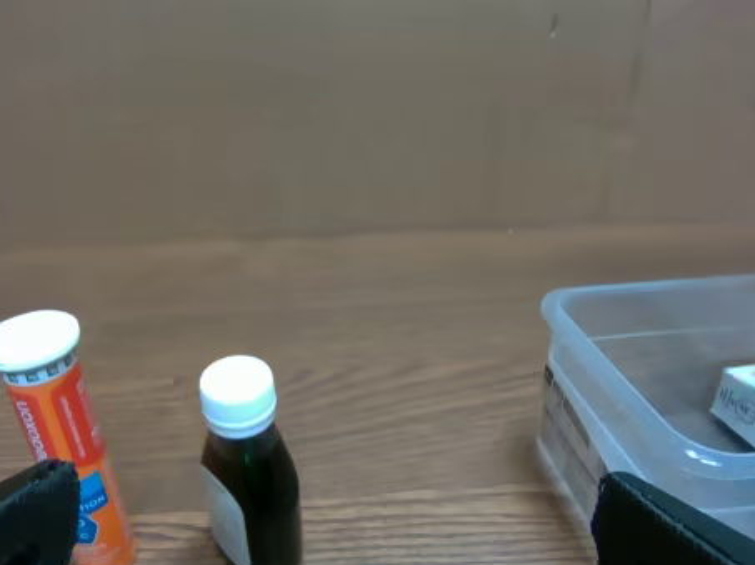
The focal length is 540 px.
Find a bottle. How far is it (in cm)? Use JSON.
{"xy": [250, 484], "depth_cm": 22.1}
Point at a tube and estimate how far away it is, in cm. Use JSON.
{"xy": [50, 435], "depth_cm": 20.4}
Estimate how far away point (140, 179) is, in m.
0.571
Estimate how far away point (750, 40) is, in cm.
56.2
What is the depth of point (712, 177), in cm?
63.0
